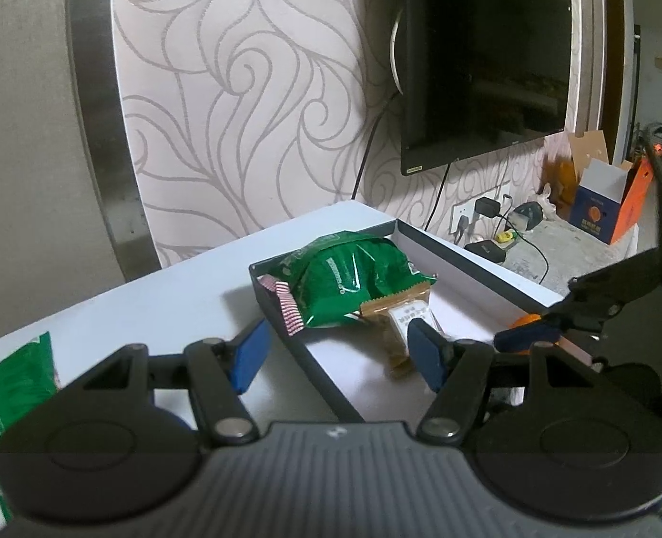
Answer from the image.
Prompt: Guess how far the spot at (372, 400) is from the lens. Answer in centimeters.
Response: 23.2 cm.

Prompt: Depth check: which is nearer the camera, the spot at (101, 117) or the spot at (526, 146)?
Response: I'd say the spot at (101, 117).

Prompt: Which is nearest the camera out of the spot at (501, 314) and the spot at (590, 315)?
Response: The spot at (590, 315) is nearer the lens.

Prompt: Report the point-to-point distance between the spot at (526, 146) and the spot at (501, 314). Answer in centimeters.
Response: 107.0 cm

